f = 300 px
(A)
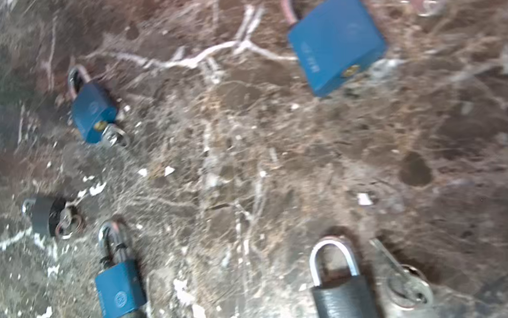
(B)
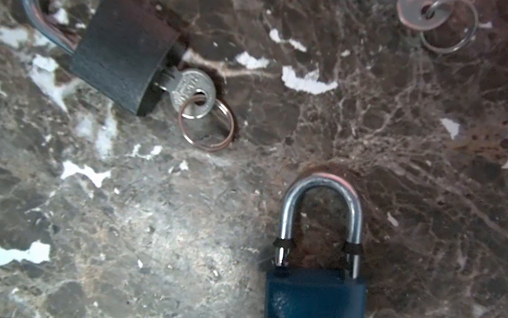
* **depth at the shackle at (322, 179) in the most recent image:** 4.3 inches.
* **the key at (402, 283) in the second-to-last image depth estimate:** 5.6 inches.
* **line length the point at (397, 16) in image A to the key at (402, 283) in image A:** 5.2 inches.
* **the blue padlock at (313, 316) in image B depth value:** 4.1 inches.
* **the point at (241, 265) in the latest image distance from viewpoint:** 4.8 inches.
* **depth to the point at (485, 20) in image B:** 4.0 inches.
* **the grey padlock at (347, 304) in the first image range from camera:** 5.7 inches.
